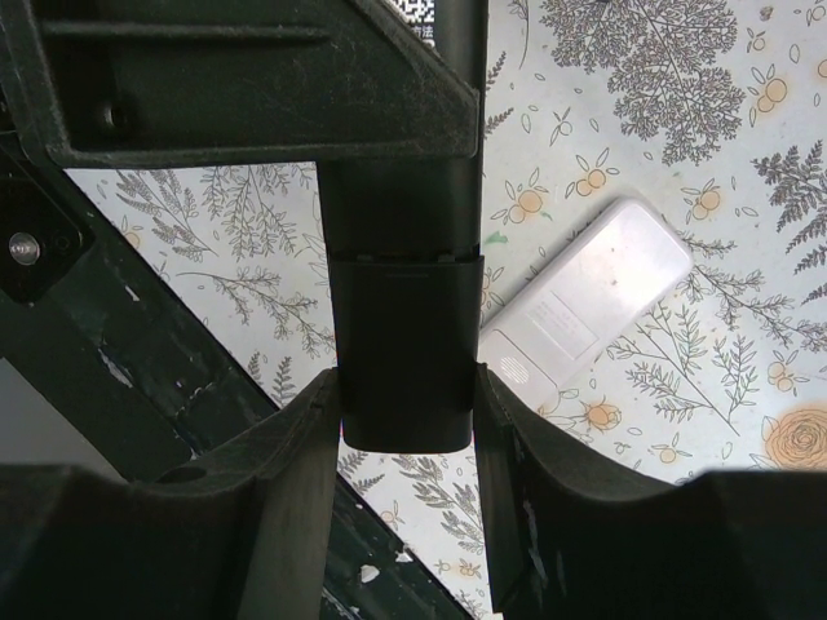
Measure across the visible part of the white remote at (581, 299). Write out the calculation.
Real span ≈ 5.3 cm
Opposite edges: (548, 266), (617, 336)
Span in pixels = √((617 − 548)² + (336 − 266)²) = 98 px
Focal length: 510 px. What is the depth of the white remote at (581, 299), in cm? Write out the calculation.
Distance from the camera = focal length × real span / span in pixels = 510 × 5.3 / 98 = 27.6 cm
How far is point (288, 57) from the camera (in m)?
0.098
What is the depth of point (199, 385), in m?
0.325
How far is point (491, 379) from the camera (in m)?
0.133
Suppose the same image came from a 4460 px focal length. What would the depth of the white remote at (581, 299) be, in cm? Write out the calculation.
Distance from the camera = focal length × real span / span in pixels = 4460 × 5.3 / 98 = 241.2 cm
